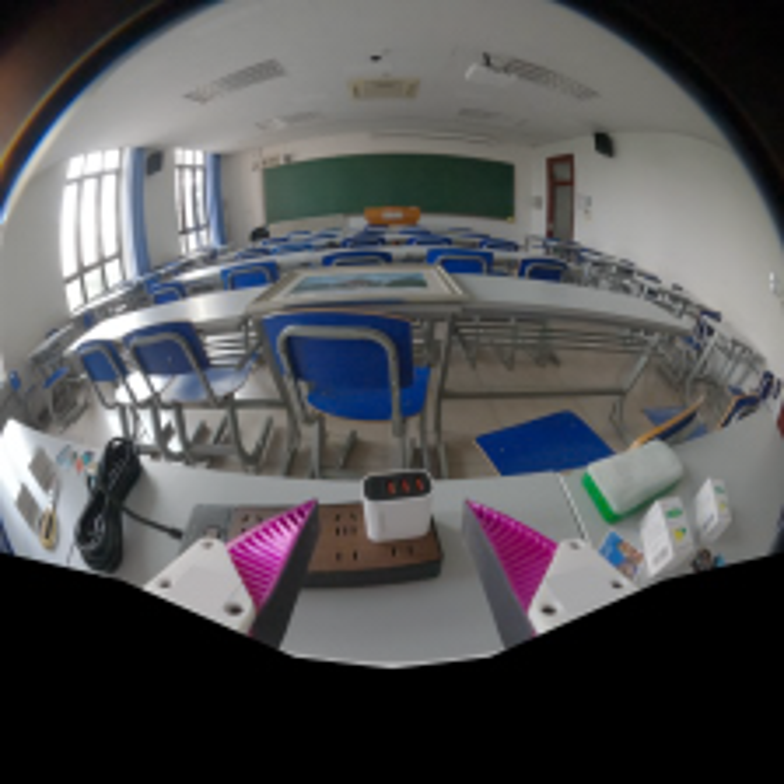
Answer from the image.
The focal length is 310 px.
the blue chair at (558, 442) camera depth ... 80.3 centimetres
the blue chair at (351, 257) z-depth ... 151.7 centimetres
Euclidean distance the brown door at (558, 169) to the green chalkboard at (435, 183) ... 270.3 centimetres
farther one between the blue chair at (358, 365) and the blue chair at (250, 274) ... the blue chair at (250, 274)
